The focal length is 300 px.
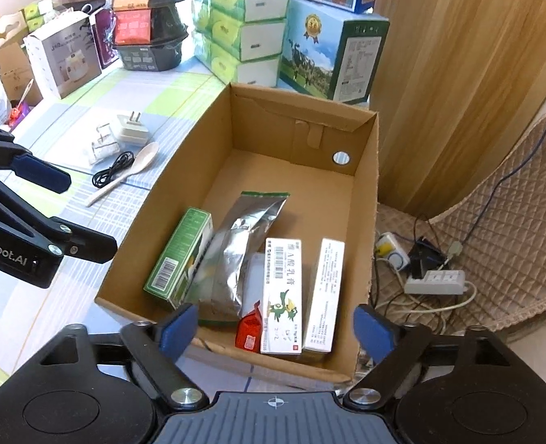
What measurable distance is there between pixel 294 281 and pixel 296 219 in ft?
0.448

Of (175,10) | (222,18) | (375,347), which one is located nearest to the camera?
(375,347)

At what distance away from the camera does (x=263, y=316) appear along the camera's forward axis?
0.951 feet

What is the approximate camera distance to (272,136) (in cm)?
45.8

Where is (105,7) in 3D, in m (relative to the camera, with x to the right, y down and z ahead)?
(-0.398, -0.519, 0.511)

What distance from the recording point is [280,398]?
0.056 m

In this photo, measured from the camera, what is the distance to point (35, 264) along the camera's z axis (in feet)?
0.308

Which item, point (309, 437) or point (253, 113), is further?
point (253, 113)

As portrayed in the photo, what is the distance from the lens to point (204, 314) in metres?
0.317

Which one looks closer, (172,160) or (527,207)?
(172,160)

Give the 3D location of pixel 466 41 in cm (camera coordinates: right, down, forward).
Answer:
(43.2, -41.2, 49.2)

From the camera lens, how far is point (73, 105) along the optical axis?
57.4 centimetres

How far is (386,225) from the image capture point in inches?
32.70

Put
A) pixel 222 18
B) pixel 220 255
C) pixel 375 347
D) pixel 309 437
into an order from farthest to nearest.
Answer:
pixel 222 18
pixel 220 255
pixel 375 347
pixel 309 437

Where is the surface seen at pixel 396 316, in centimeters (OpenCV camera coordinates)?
(30.0, 22.7, 66.9)

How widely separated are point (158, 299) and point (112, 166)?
0.276 meters

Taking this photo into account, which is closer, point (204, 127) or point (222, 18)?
point (204, 127)

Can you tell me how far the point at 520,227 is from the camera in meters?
0.510

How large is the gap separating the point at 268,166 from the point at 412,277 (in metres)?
0.477

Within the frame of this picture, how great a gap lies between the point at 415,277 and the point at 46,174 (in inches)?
30.08

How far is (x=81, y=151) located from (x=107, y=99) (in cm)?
17.2

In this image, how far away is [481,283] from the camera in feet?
1.940

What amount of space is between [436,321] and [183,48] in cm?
94.6
